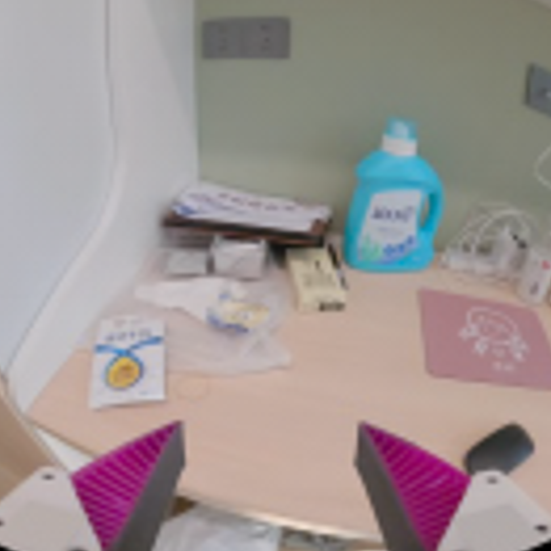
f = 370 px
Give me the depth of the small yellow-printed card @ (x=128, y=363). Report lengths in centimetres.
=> ~43.7 centimetres
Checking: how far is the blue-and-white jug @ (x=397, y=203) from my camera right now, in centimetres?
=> ~59.1 centimetres
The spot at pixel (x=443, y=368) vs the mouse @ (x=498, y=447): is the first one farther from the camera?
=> yes
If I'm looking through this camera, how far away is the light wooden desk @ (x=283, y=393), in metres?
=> ~0.434 metres
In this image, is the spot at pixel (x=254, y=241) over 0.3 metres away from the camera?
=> yes
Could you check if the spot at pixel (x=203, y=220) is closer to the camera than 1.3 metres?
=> yes
